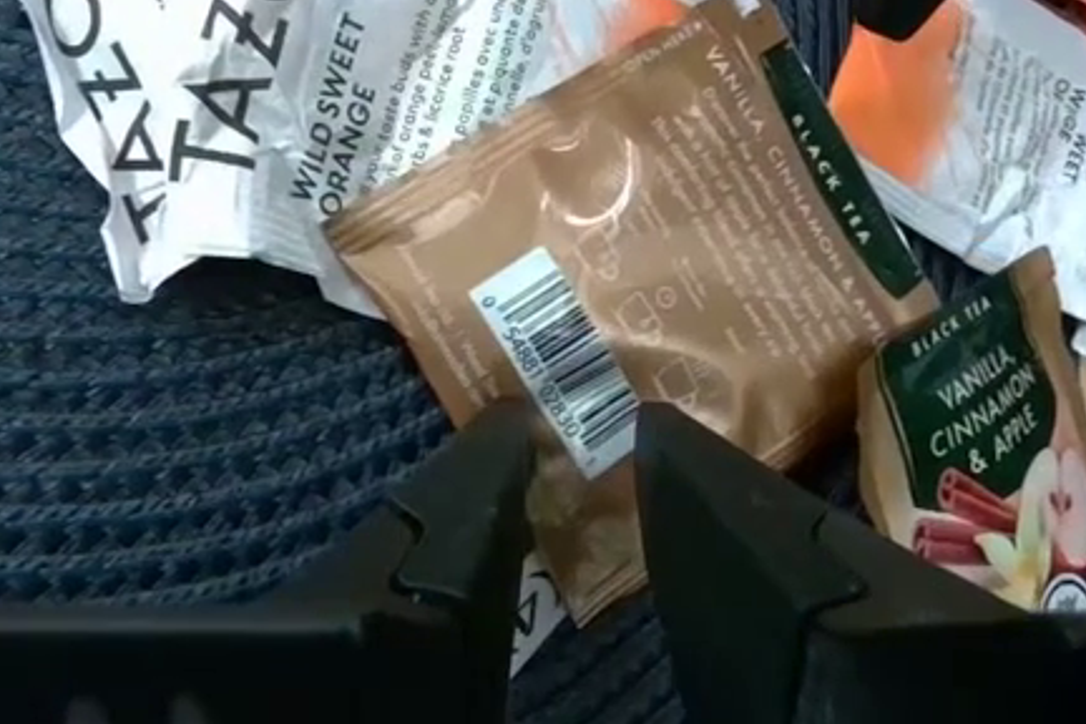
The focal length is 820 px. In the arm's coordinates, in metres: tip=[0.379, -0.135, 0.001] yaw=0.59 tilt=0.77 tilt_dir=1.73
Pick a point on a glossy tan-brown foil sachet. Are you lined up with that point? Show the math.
Glossy tan-brown foil sachet: at (637, 297)
Going straight down, the gripper lands at: (591, 445)
Offset right in the image: about -0.002 m
Offset up in the image: about 0.015 m
Image right, in the arm's axes = (cos(yaw), sin(yaw)) = (cos(0.59), sin(0.59)) = (0.831, 0.556)
Image up, in the arm's axes = (-sin(yaw), cos(yaw)) = (-0.556, 0.831)
Move = offset right * image right + offset up * image up = -0.002 * (0.831, 0.556) + 0.015 * (-0.556, 0.831) = (-0.010, 0.011) m
New position = tip + move = (0.379, -0.135) + (-0.010, 0.011) = (0.369, -0.124) m
Length of the move = sqrt((-0.010)^2 + 0.011^2) = 0.015 m
Lined up (within 0.02 m)? 0.015 < 0.02, so yes
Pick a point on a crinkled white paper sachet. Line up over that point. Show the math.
Crinkled white paper sachet: at (272, 59)
Going straight down, the gripper lands at: (591, 445)
Offset right in the image: about -0.047 m
Offset up in the image: about 0.036 m
Image right, in the arm's axes = (cos(yaw), sin(yaw)) = (cos(0.59), sin(0.59)) = (0.831, 0.556)
Image up, in the arm's axes = (-sin(yaw), cos(yaw)) = (-0.556, 0.831)
Move = offset right * image right + offset up * image up = -0.047 * (0.831, 0.556) + 0.036 * (-0.556, 0.831) = (-0.059, 0.004) m
New position = tip + move = (0.379, -0.135) + (-0.059, 0.004) = (0.320, -0.131) m
Length of the move = sqrt((-0.059)^2 + 0.004^2) = 0.059 m
Lined up already (within 0.02 m)? 0.059 >= 0.02, so no
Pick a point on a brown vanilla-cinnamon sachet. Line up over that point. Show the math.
Brown vanilla-cinnamon sachet: at (989, 448)
Going straight down, the gripper lands at: (591, 445)
Offset right in the image: about 0.058 m
Offset up in the image: about 0.001 m
Image right, in the arm's axes = (cos(yaw), sin(yaw)) = (cos(0.59), sin(0.59)) = (0.831, 0.556)
Image up, in the arm's axes = (-sin(yaw), cos(yaw)) = (-0.556, 0.831)
Move = offset right * image right + offset up * image up = 0.058 * (0.831, 0.556) + 0.001 * (-0.556, 0.831) = (0.048, 0.033) m
New position = tip + move = (0.379, -0.135) + (0.048, 0.033) = (0.427, -0.102) m
Length of the move = sqrt(0.048^2 + 0.033^2) = 0.058 m
Lined up already (within 0.02 m)? 0.058 >= 0.02, so no
